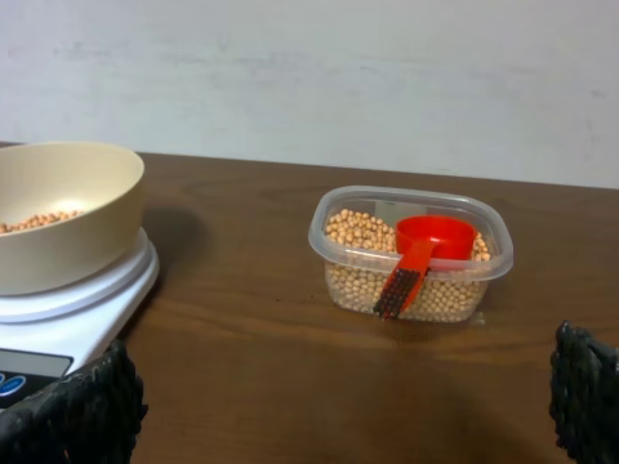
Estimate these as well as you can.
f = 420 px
the point at (226,105) observed depth: 59.4 cm
the point at (593,420) z-depth: 7.1 cm
the point at (17,312) depth value: 29.9 cm
